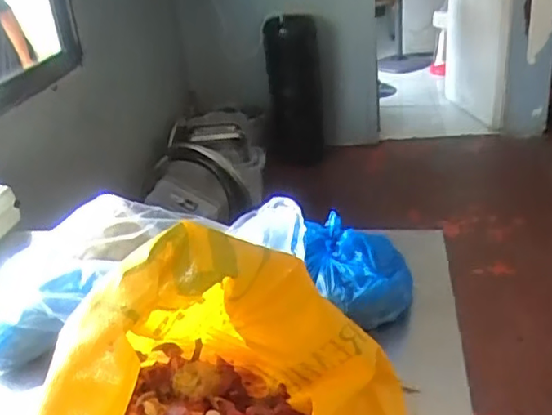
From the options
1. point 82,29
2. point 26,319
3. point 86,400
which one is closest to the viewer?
point 86,400

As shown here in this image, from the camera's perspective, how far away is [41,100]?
179.0 cm

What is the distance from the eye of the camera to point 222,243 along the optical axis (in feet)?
1.62

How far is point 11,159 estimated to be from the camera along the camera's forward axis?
1756mm

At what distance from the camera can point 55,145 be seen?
1.84 meters

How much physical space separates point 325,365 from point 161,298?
0.501ft

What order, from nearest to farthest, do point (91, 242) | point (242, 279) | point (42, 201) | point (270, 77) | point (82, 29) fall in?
point (242, 279), point (91, 242), point (42, 201), point (82, 29), point (270, 77)

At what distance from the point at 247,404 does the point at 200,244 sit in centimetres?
19.5

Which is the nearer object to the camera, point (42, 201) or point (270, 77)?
point (42, 201)

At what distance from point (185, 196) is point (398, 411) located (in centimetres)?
201.4

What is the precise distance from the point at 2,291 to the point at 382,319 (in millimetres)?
585

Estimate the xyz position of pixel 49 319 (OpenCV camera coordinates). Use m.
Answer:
(-0.307, 0.152, 0.820)

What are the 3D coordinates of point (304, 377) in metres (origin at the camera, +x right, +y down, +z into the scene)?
(0.025, 0.148, 0.529)

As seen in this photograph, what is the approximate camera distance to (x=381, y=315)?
86.9cm

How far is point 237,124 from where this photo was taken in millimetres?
2669

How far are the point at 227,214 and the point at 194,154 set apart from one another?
15.80 inches

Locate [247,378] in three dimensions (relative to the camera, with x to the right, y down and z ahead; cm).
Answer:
(-2.8, 17.0, 60.0)

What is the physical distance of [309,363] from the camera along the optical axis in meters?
0.52

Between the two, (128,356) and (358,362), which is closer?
(128,356)

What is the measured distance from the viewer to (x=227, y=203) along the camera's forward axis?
259.2 centimetres

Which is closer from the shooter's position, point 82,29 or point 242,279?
point 242,279

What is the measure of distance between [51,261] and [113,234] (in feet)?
0.33

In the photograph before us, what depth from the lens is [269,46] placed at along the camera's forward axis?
9.385ft
